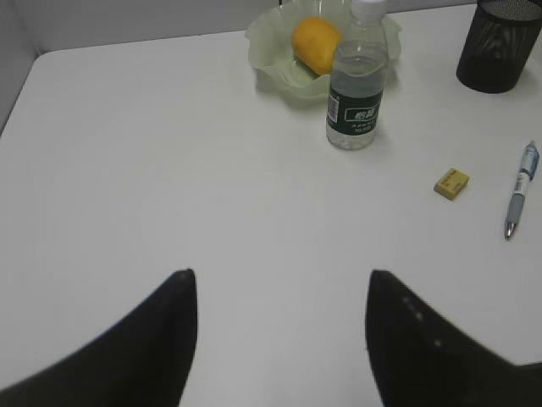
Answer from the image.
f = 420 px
(1) If you pull the blue pen located at (529, 160) toward the centre of the photo, on which side of it are you, right or left?
Solution: left
(2) Does dragging the blue pen located at (529, 160) rightward take it away from the middle of the image?
Solution: yes
(3) To widen the gap between the yellow eraser located at (454, 181) and the bottle located at (360, 59), which way in the picture should the yellow eraser located at (454, 181) be slid, left or right?
Solution: right
(4) If this image were shown on a transparent display and viewed from its back, is the yellow eraser located at (454, 181) to the left or right of the bottle located at (360, 59)?
Solution: left
